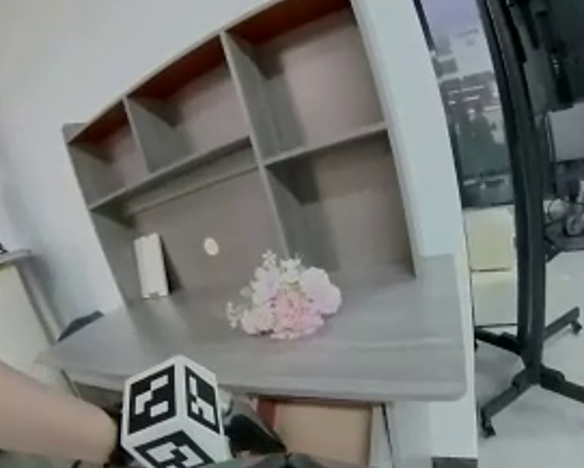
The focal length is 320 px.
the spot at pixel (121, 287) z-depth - 37.9 in.
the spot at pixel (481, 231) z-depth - 62.0 in.
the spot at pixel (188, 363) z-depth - 10.3 in.
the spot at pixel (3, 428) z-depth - 7.1 in.
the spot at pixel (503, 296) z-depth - 59.1 in.
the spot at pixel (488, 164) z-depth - 116.1 in.
